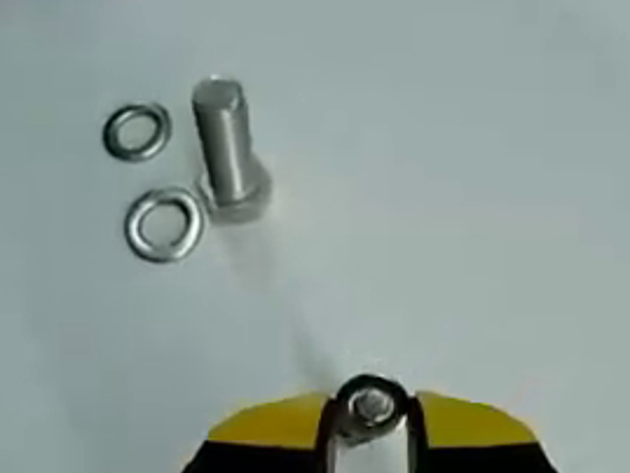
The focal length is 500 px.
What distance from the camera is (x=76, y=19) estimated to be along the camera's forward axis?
27.3 centimetres

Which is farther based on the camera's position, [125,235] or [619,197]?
[619,197]

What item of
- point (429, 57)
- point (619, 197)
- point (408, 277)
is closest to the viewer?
point (408, 277)

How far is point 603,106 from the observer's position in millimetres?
259

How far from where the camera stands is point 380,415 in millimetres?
128

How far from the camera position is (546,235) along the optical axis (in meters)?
0.218

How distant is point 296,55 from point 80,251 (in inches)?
6.08

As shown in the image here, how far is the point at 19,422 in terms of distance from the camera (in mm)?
169

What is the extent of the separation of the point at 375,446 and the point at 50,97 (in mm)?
240

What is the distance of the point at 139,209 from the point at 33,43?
156mm

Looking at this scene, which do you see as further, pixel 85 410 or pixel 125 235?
pixel 125 235

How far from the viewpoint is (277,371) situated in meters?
0.187

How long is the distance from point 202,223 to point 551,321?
15.8cm

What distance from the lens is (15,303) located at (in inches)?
7.54

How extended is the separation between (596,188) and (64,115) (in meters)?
0.286

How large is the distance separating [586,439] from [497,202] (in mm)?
118

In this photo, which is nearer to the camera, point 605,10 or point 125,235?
point 125,235

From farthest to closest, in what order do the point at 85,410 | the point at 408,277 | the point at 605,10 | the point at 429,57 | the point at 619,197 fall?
the point at 605,10
the point at 429,57
the point at 619,197
the point at 408,277
the point at 85,410

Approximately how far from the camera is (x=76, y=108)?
239 mm

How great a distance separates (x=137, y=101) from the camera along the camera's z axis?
24.2 cm

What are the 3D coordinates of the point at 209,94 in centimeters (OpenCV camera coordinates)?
(-3.6, -4.7, 16.1)

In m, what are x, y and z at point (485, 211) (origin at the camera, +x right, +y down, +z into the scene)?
(0.080, -0.011, 0.222)

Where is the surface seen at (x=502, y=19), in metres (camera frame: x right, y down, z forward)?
(0.123, -0.142, 0.289)
